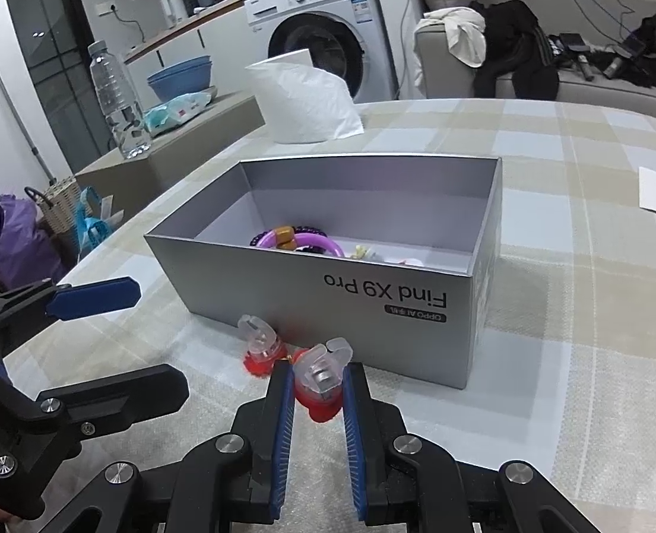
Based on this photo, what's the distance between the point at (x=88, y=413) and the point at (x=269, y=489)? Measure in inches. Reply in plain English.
Going straight from the point at (x=88, y=413) to the point at (x=269, y=489) covers 2.7 in.
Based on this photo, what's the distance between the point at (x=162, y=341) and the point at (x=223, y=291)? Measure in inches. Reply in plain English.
Going straight from the point at (x=162, y=341) to the point at (x=223, y=291) covers 2.7 in.
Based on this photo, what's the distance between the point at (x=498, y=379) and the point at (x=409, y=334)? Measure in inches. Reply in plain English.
Going straight from the point at (x=498, y=379) to the point at (x=409, y=334) covers 2.0 in.
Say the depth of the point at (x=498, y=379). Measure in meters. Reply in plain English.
The camera is separated from the point at (x=498, y=379) by 0.144 m.
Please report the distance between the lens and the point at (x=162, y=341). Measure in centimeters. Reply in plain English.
Relative to the camera, the point at (x=162, y=341) sits at a depth of 21.7 cm.
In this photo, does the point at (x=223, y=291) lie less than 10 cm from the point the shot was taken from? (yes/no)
No
